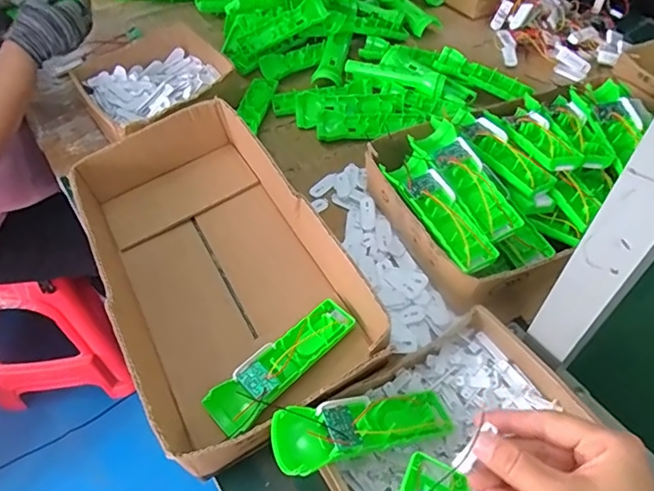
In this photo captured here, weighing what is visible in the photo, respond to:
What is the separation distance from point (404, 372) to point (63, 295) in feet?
2.63

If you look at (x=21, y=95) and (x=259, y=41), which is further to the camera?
(x=259, y=41)

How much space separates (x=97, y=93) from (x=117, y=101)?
43 millimetres

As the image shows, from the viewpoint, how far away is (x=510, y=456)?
0.30 meters

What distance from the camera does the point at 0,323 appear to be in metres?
1.31

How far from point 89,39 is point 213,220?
40.3 cm

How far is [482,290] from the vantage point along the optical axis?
1.653 feet

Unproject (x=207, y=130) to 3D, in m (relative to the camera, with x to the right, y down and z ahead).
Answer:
(-0.164, -0.158, 0.682)

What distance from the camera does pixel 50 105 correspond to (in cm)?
82.7

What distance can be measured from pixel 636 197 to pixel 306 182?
43.6 cm

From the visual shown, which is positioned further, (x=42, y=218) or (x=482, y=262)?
(x=42, y=218)

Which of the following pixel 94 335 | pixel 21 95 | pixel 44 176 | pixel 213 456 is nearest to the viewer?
pixel 213 456

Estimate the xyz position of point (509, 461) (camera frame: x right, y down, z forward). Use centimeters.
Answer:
(11.0, 13.0, 29.9)

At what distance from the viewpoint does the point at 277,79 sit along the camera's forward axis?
80.9 centimetres

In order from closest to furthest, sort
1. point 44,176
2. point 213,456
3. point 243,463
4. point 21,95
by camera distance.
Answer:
point 213,456
point 243,463
point 21,95
point 44,176

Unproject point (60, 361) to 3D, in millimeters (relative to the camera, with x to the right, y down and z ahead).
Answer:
(-610, 265, 1136)

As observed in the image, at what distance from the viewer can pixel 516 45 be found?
0.86 meters

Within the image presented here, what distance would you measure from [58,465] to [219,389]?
82.9cm

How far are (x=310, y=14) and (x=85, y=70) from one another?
37.2 centimetres

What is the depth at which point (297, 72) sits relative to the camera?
81.6 centimetres

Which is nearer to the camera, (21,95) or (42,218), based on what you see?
(21,95)

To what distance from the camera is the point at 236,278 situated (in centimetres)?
81.7

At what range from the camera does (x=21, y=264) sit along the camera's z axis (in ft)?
2.76
